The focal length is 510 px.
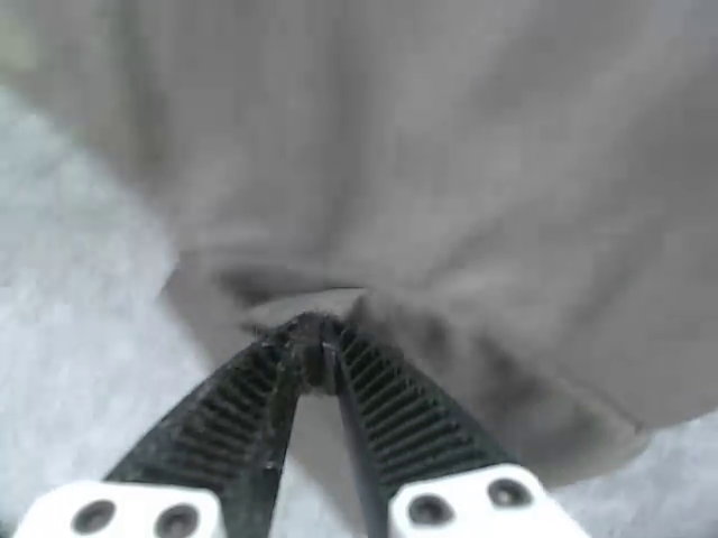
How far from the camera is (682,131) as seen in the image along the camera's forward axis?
0.122 metres

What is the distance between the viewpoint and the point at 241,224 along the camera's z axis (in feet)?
0.436

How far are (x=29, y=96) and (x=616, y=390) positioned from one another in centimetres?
16.8

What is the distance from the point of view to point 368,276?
0.448 feet

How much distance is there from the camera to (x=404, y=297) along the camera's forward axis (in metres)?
0.138

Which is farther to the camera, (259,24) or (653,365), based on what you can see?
(653,365)

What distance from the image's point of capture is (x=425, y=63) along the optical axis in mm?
117

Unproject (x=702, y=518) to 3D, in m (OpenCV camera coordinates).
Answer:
(0.119, 0.087, 0.171)

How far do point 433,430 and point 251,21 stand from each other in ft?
0.310

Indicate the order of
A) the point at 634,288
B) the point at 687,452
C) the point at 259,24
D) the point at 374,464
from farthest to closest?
the point at 687,452, the point at 634,288, the point at 259,24, the point at 374,464

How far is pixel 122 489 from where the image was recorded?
7.5 centimetres

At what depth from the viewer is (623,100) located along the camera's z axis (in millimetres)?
120

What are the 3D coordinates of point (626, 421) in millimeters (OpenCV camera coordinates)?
(77, 45, 144)

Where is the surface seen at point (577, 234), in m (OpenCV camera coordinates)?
(0.058, -0.007, 0.132)

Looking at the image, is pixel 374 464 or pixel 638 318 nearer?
pixel 374 464

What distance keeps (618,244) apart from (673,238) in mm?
13

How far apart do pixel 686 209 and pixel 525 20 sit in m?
0.063

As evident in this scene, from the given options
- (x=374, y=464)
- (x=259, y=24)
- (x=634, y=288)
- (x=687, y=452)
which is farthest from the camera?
(x=687, y=452)

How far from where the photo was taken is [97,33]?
0.114 m

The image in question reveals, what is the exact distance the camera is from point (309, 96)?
122 millimetres

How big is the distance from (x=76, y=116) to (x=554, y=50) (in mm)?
112

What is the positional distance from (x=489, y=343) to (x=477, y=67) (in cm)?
7.1

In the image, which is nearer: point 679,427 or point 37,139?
point 37,139
